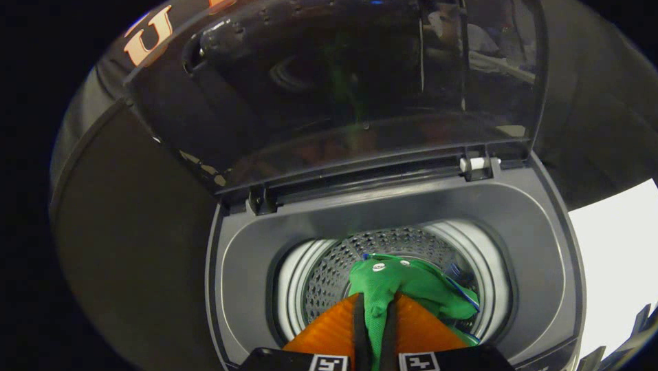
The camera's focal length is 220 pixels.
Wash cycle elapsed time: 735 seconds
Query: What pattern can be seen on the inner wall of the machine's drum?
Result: Rows of small holes
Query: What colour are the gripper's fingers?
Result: The gripper's fingers are orange.
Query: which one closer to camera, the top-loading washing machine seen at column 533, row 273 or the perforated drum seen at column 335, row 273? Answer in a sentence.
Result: The top-loading washing machine is in front.
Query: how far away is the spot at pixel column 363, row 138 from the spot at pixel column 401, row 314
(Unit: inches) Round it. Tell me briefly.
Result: Roughly 7 inches in a straight line.
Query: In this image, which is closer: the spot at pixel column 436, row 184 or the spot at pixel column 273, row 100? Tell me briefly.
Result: The spot at pixel column 273, row 100, it seems.
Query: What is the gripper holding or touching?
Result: A piece of green fabric
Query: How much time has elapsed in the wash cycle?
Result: 735 seconds
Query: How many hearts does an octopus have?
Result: An octopus has three hearts.
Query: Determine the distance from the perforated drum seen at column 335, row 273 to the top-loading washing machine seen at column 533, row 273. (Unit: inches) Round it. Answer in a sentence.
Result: I'd say 10 inches.
